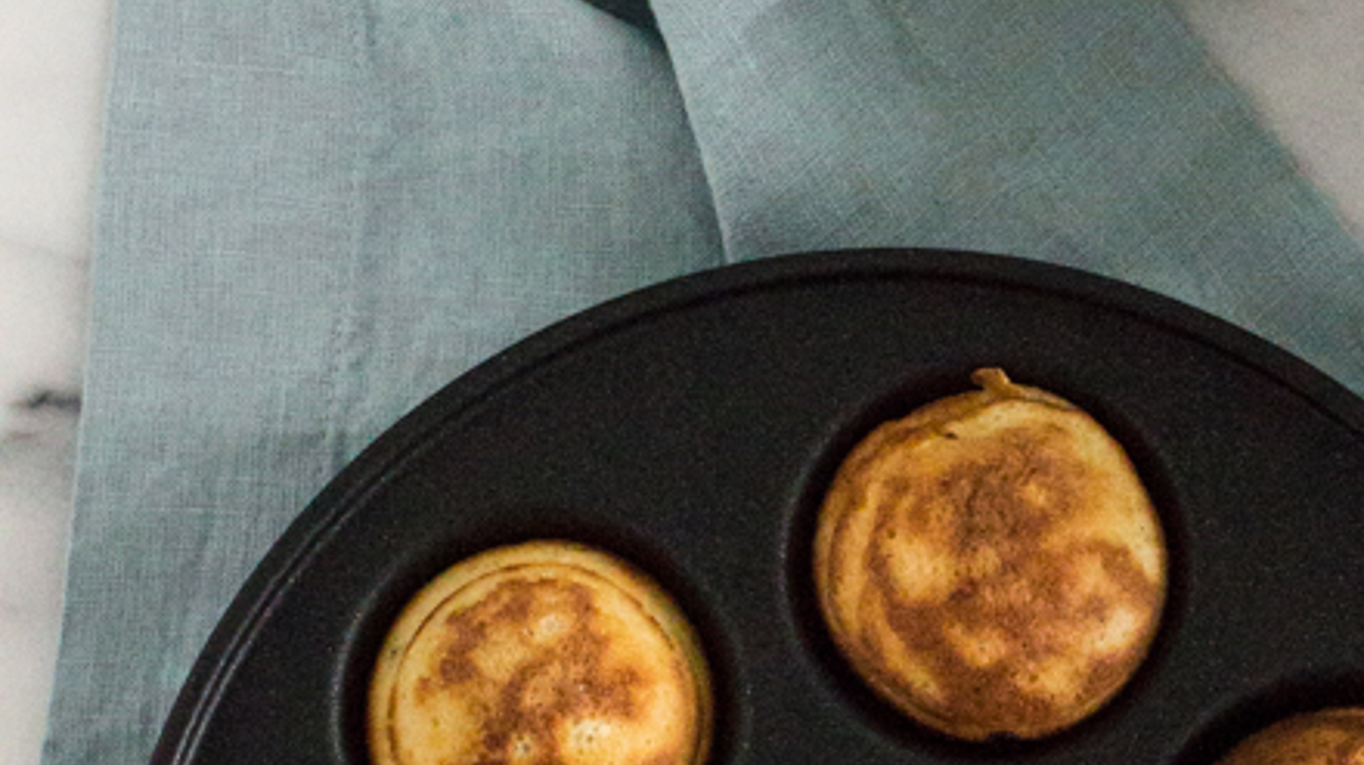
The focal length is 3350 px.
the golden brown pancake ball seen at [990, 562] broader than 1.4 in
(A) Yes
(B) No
(A)
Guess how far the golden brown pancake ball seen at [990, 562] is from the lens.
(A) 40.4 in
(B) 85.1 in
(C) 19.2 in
(C)
